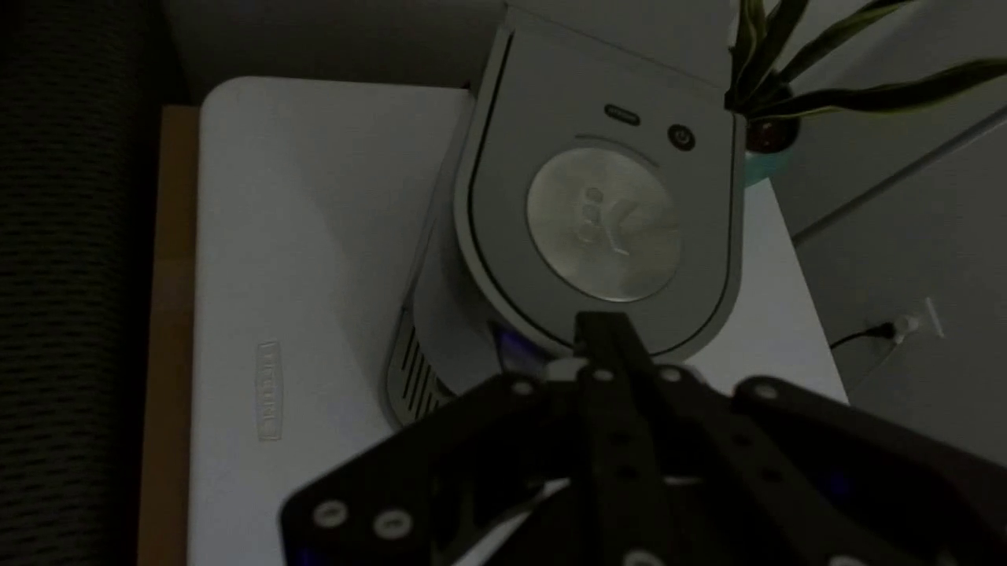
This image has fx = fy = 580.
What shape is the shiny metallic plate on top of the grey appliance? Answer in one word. Circle
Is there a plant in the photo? Yes, a plant with long leaves is at the top right.
Estimate the round silver disc seen at (x=606, y=224)'s real width, not how big it looks in the image. 6.1 centimeters
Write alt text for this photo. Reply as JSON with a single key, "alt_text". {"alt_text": "A dim view from above of a grey appliance on a white surface, with a black gripper in the foreground and a leafy plant behind."}
What's the as-the-crow-flies distance from the power button seen at (x=680, y=137) to the round silver disc seen at (x=606, y=224)? 5.7 centimeters
